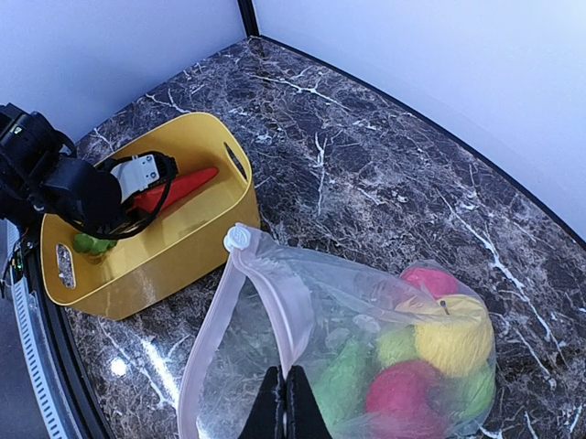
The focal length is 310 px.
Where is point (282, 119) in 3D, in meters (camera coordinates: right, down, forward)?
(-0.004, -0.190, 0.570)

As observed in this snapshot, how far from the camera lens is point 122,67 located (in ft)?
2.163

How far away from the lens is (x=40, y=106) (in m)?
0.574

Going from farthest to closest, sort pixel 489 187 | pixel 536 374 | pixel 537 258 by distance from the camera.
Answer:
pixel 489 187, pixel 537 258, pixel 536 374

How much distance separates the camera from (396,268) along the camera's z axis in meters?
0.388

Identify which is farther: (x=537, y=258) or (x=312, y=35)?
(x=312, y=35)

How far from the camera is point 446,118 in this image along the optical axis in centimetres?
50.4

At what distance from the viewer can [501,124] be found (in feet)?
1.346

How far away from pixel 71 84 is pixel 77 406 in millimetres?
699

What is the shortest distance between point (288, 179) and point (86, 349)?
1.364ft

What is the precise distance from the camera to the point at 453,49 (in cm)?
40.0

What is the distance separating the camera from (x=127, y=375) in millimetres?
357

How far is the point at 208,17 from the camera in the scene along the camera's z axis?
71.4 centimetres

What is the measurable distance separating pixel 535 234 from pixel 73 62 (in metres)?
0.993

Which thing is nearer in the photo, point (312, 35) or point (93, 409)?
point (93, 409)

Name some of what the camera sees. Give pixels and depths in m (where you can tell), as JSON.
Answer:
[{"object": "red fruit", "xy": [403, 389]}, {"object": "yellow lemon", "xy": [453, 334], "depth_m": 0.230}]

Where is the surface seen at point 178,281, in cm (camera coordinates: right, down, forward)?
(-13.7, 7.9, 38.5)

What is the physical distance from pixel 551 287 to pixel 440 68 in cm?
39.1
